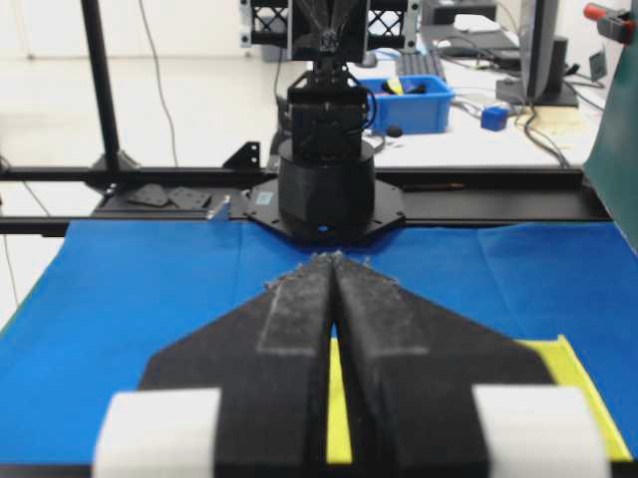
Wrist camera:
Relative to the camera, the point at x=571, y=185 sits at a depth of 826 millimetres.
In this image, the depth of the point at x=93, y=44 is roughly 768 millimetres.
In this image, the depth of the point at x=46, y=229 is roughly 790 millimetres.
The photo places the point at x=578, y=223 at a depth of 759 millimetres.
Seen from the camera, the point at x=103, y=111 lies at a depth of 805 millimetres.
